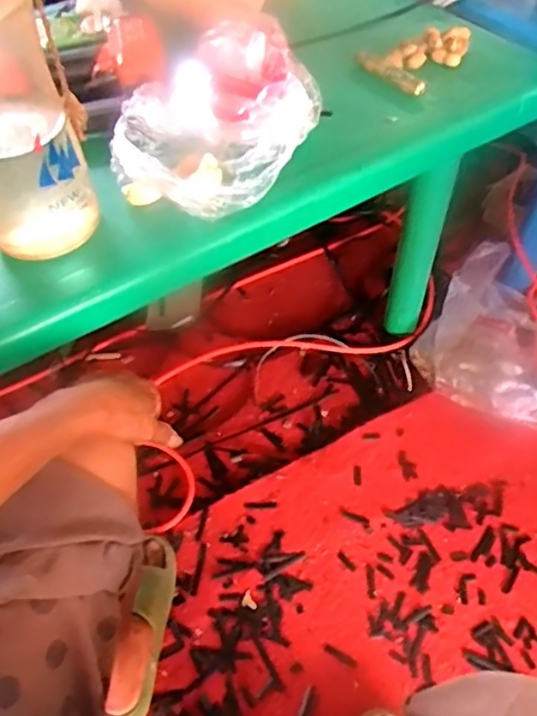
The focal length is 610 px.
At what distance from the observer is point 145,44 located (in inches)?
27.43

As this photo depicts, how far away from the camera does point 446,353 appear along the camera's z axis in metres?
1.03

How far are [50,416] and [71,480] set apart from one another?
0.06 metres

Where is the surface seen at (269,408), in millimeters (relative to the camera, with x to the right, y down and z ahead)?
(1, 85, 1045)

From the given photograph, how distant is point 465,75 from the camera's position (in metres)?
0.74

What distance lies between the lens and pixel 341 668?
803 mm

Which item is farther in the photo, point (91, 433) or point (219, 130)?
point (219, 130)

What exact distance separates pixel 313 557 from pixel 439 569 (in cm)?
17.7

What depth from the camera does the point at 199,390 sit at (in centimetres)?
106.6

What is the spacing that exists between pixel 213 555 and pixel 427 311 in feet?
1.92

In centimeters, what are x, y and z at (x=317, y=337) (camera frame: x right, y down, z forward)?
(8.9, -3.8, 113.3)

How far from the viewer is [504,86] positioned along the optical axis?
0.72 metres

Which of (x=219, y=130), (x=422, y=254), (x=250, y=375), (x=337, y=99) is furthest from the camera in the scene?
(x=250, y=375)

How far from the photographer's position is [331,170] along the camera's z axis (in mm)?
632

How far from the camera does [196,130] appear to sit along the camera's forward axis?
2.055 feet

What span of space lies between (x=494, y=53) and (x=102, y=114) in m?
0.48

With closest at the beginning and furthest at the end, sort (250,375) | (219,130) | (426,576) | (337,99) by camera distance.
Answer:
(219,130) → (337,99) → (426,576) → (250,375)

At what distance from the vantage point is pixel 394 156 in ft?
2.15

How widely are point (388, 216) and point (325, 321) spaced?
0.30 metres

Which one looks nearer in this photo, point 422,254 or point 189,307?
point 422,254

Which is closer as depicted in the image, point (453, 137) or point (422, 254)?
point (453, 137)

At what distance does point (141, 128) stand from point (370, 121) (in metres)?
0.25

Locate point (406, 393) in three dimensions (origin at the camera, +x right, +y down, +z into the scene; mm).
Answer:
(229, 60, 1039)
